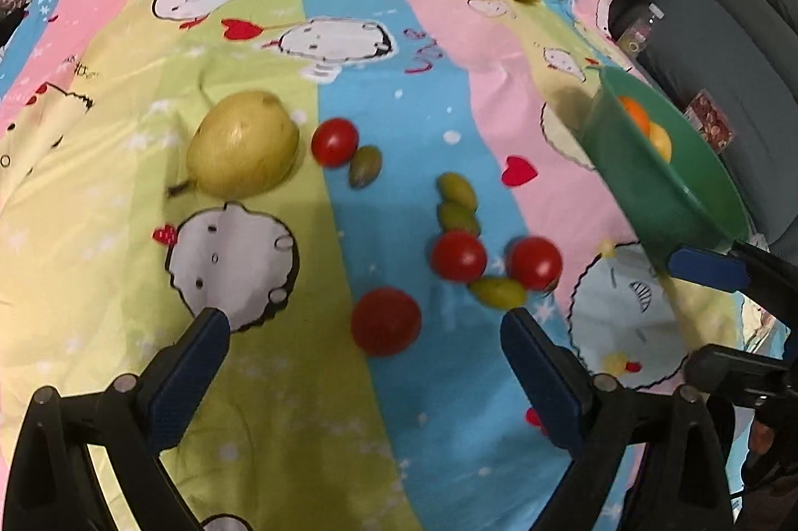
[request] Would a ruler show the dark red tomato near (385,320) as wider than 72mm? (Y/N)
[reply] N
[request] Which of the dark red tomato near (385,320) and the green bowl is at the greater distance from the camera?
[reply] I'd go with the green bowl.
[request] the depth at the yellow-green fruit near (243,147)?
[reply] The yellow-green fruit near (243,147) sits about 159mm away.
